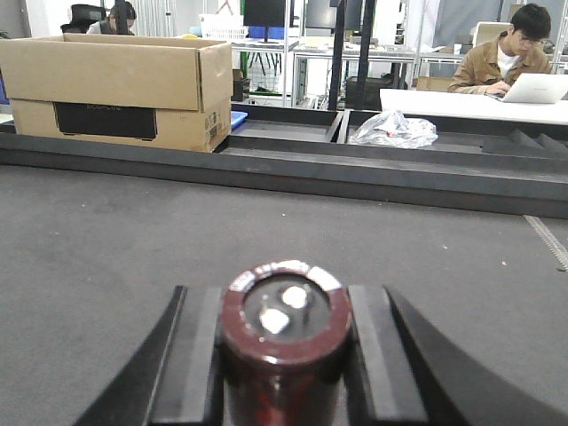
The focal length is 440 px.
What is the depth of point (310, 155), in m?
1.198
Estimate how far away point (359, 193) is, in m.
0.947
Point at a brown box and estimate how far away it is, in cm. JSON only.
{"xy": [158, 92], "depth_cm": 97.4}
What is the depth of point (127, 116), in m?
1.014
